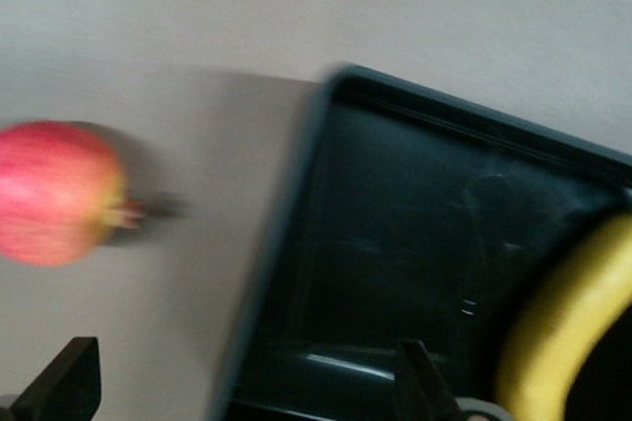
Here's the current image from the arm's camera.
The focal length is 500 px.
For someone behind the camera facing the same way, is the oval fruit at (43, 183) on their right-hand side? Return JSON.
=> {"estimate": "no"}
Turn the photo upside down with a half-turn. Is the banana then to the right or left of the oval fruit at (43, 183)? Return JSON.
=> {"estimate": "left"}
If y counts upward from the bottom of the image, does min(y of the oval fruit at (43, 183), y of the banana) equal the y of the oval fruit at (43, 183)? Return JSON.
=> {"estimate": "no"}
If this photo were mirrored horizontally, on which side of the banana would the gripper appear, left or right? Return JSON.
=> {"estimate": "right"}
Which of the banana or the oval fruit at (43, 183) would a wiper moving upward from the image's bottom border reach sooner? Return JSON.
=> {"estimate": "the banana"}
